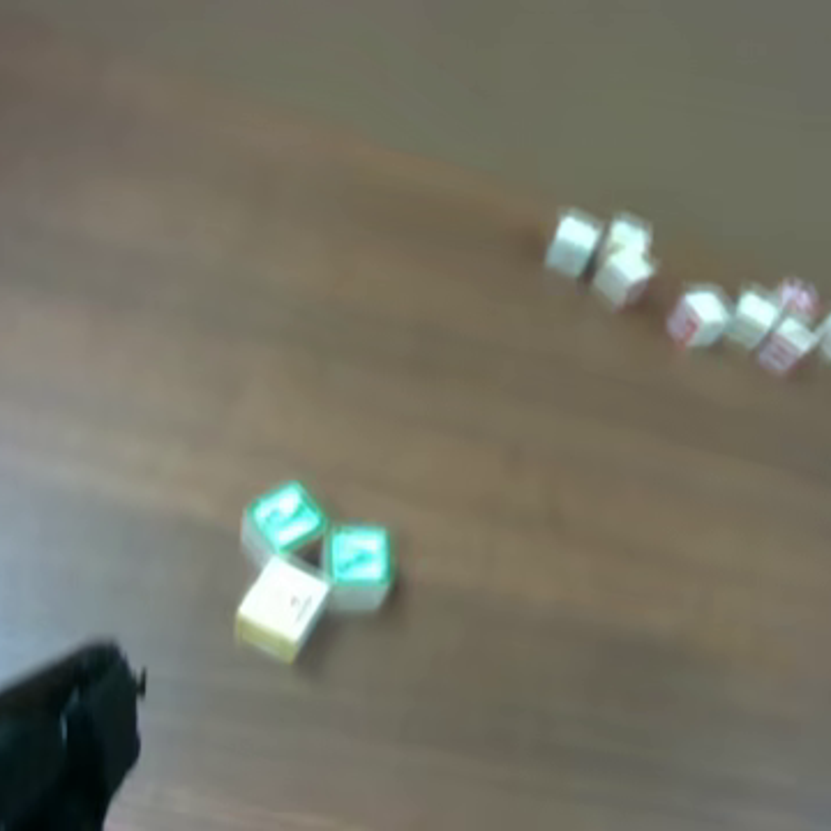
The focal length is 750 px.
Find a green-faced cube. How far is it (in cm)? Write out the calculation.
Position in the image: (358, 555)
Endpoints: (353, 524), (364, 609)
Span in the image = √((364 − 353)² + (609 − 524)²) = 86 px
Real span ≈ 4.1 cm
Depth = focal length × real span ÷ span in the image = 750 × 4.1 ÷ 86 = 35.8 cm
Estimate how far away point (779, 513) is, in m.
0.499
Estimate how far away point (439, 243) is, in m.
0.559
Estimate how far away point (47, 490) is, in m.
0.357
